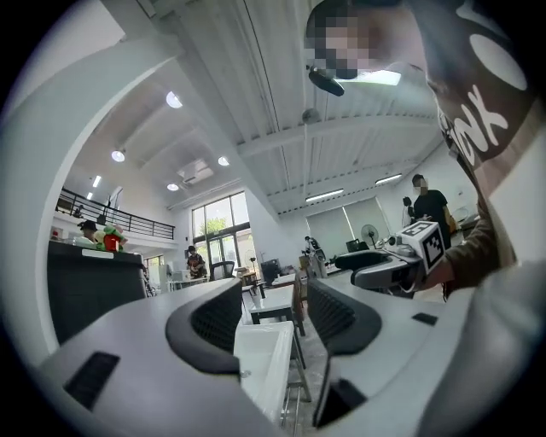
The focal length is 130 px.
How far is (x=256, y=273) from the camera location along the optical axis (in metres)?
5.075

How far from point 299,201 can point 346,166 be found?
82.21 inches

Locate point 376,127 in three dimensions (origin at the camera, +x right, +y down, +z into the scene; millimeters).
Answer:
(1781, -1571, 1609)

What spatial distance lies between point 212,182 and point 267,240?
3.973 metres

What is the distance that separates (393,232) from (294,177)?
527.8 cm

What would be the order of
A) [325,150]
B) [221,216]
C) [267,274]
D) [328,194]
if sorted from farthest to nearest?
[221,216] → [267,274] → [328,194] → [325,150]

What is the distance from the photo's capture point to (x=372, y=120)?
155.1 centimetres

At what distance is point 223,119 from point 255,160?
0.960m

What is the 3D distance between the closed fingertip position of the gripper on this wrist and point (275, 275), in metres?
4.826

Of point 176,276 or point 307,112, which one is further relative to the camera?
point 176,276

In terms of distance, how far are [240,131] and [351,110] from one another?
1759 millimetres

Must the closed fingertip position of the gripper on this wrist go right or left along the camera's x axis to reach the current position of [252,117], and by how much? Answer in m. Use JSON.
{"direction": "left", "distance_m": 0.288}

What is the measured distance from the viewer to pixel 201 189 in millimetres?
6008

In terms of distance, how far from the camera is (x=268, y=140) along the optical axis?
174.3 centimetres

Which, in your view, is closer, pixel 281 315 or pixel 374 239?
pixel 281 315

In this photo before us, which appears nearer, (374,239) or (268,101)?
(268,101)

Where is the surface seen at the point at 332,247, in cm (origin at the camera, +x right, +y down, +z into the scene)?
(237.7, 124.3, 493.9)

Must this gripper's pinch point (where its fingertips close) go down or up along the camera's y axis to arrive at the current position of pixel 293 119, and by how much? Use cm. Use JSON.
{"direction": "up", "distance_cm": 147.2}

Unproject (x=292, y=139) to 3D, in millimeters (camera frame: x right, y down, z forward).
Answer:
(266, -1158, 1725)

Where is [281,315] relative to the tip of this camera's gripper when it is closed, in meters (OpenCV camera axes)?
(0.058, 0.881, 0.945)

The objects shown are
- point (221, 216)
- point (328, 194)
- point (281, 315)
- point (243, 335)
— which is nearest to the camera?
point (243, 335)

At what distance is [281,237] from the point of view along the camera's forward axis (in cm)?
530.2

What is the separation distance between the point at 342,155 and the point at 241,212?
188.63 inches

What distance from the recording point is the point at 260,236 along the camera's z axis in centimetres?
545.0

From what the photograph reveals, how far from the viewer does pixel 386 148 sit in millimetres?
2458

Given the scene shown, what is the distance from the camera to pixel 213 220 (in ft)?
20.433

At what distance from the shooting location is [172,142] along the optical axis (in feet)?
13.408
